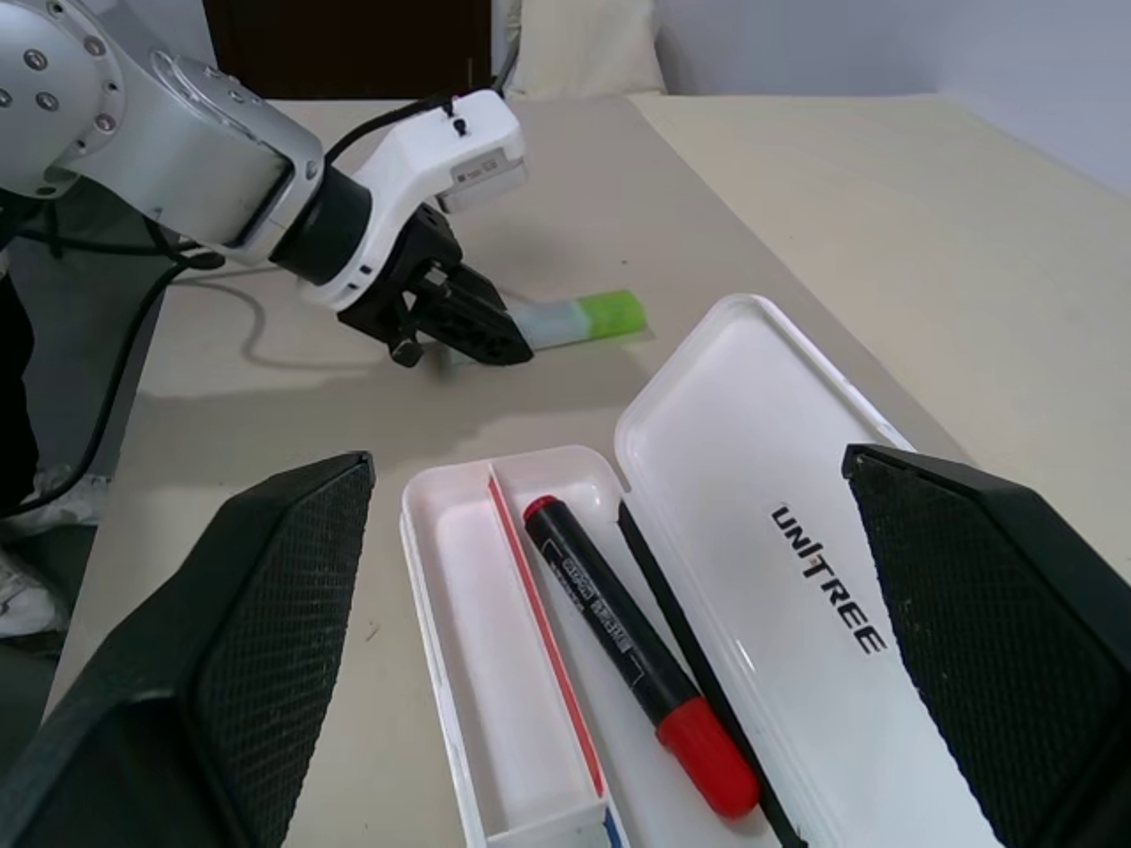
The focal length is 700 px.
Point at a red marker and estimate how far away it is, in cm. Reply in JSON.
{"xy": [690, 728], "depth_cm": 21.4}
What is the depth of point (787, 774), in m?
0.22
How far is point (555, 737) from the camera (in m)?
0.23
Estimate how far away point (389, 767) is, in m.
0.22
